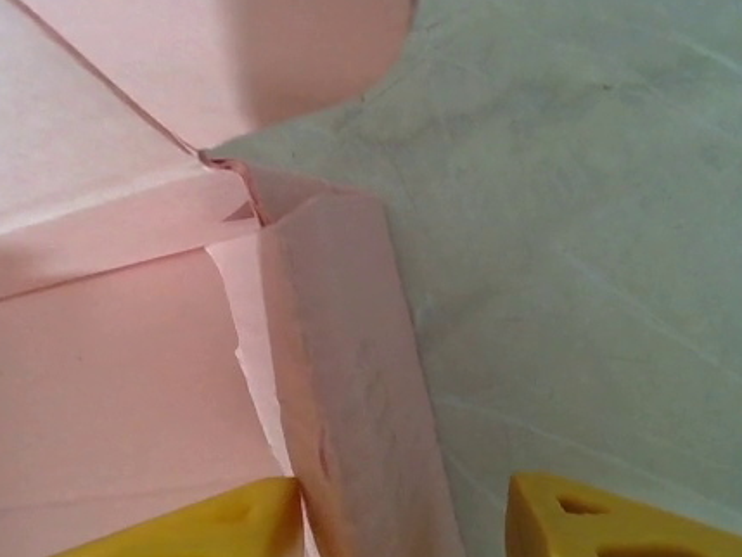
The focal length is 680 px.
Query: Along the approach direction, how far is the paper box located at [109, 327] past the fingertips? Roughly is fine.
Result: Around 40 mm.
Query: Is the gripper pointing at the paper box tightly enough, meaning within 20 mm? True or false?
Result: False.
